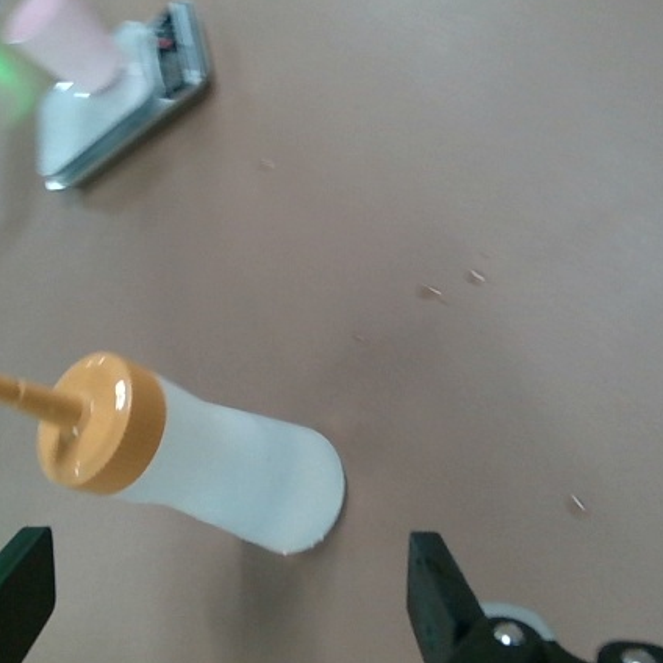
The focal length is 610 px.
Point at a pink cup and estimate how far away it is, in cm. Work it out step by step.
Location: (61, 35)
Opposite edges: (23, 0), (121, 68)
Size in the image = √((121 - 23)² + (68 - 0)²) = 119 px
Physical size ≈ 10.7 cm
Depth = focal length × physical size / size in the image = 610 × 10.7 / 119 = 54.8 cm
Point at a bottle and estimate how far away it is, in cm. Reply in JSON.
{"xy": [127, 437], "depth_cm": 21.6}
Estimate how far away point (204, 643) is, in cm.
34.7
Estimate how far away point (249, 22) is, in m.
0.568
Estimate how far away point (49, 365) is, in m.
0.537
